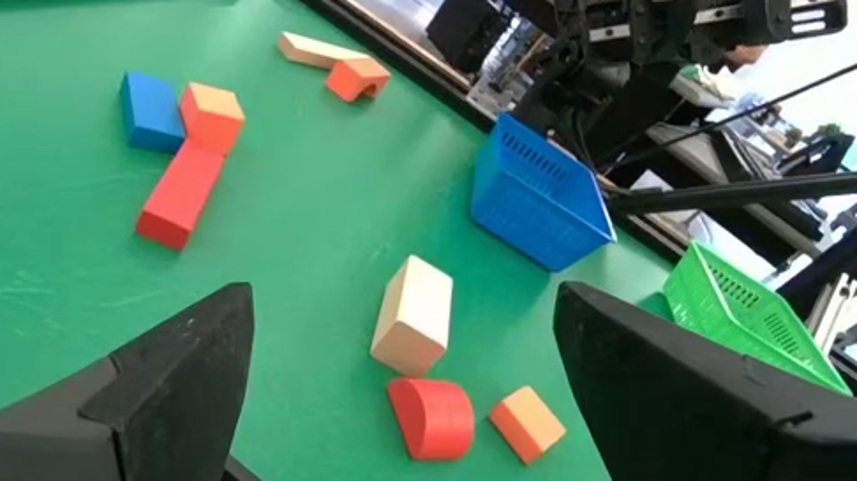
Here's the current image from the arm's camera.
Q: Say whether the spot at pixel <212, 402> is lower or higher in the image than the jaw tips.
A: Lower
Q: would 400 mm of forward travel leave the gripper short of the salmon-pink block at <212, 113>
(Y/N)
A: N
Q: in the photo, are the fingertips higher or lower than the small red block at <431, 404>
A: Higher
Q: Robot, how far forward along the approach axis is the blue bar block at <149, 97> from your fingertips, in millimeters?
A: About 253 mm
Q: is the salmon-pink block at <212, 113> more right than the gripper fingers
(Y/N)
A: N
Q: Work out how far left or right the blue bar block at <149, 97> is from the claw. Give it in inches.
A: Left by 5 in
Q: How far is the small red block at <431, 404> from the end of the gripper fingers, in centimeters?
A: About 17 cm
